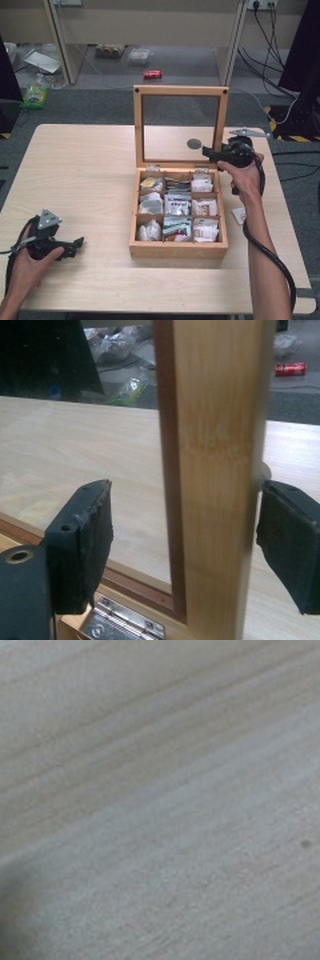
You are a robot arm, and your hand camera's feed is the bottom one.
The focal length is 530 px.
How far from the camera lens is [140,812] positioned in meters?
0.10

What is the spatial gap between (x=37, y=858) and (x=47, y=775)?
18 millimetres

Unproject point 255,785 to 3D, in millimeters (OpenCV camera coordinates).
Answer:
(19, -3, 105)

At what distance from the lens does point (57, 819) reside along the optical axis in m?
0.10

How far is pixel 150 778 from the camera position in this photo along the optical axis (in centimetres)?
10.7

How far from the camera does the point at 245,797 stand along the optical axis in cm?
10.4

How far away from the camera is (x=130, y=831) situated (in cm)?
10.3

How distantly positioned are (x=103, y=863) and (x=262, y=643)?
0.06 m

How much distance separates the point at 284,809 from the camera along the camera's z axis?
4.04 inches

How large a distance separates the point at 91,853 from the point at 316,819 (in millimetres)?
44

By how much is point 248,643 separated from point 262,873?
0.06m

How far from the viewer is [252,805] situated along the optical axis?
0.340ft

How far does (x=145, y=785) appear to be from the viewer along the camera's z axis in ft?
0.35

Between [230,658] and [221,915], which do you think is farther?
[230,658]

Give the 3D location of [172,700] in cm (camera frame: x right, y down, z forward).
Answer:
(0.3, -2.2, 11.5)

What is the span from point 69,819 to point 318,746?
0.05 metres

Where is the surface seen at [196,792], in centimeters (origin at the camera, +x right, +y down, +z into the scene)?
(0.7, -0.1, 10.5)

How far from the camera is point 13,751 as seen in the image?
0.11 meters
